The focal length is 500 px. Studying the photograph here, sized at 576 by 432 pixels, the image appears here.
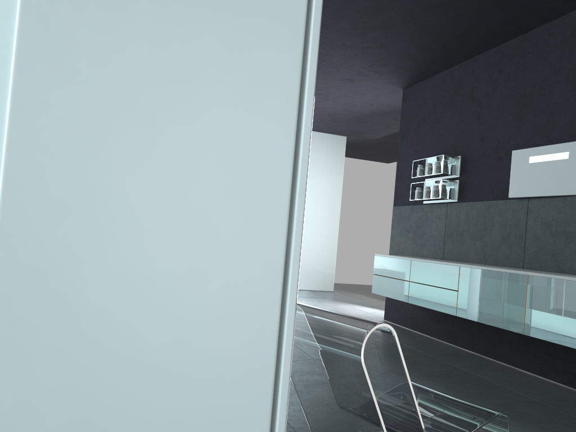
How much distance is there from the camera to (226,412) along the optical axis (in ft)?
2.28

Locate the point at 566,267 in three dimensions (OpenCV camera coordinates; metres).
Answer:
(2.75, 0.40, 4.93)

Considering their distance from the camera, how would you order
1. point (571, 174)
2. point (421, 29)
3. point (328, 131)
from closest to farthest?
1. point (571, 174)
2. point (421, 29)
3. point (328, 131)

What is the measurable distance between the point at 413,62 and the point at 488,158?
1.81 meters

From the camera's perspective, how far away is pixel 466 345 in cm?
622

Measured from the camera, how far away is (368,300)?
11075 millimetres

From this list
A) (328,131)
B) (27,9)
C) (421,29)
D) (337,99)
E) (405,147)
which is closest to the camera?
(27,9)

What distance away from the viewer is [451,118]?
272 inches

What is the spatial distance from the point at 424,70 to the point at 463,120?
1.07 m

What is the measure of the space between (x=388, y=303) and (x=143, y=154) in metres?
7.70

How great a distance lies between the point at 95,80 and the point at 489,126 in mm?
6275

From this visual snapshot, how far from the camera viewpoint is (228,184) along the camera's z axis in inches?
27.3

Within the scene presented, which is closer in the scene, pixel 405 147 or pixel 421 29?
pixel 421 29

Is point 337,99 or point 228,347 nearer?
point 228,347

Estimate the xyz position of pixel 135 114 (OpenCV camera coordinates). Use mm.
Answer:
(-199, -147, 654)

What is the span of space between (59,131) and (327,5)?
543 centimetres

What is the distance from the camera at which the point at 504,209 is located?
19.0ft

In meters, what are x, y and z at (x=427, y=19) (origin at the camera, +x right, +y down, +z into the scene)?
(1.58, -2.33, 5.62)

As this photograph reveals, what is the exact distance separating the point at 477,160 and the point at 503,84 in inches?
37.0

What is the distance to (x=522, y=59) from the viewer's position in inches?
227

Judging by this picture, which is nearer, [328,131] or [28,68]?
[28,68]

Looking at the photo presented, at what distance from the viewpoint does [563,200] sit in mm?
5032

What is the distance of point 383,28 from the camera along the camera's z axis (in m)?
5.96
